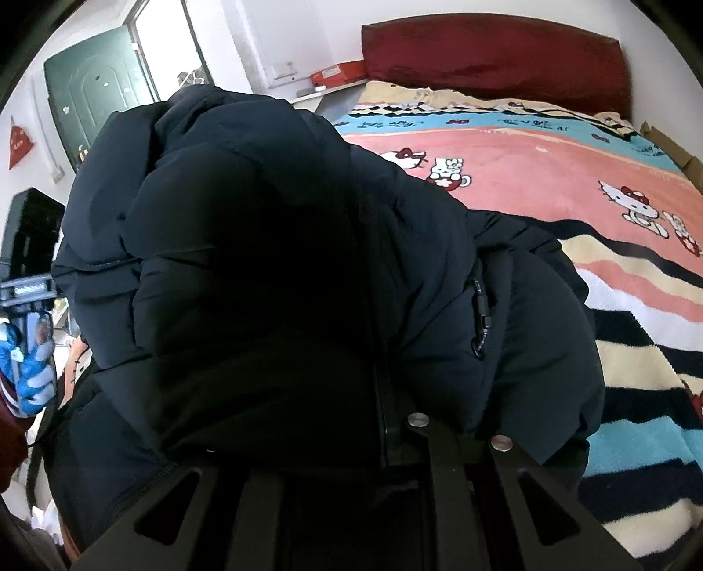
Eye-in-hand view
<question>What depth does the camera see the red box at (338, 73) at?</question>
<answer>I'd estimate 1.059m.</answer>
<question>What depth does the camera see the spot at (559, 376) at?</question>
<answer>I'd estimate 0.099m.</answer>
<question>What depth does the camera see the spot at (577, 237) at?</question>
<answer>I'd estimate 0.263m.</answer>
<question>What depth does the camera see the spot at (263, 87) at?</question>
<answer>I'd estimate 0.955m.</answer>
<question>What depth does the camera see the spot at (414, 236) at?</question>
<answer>I'd estimate 0.133m.</answer>
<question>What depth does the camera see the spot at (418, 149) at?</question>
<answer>I'd estimate 0.573m.</answer>
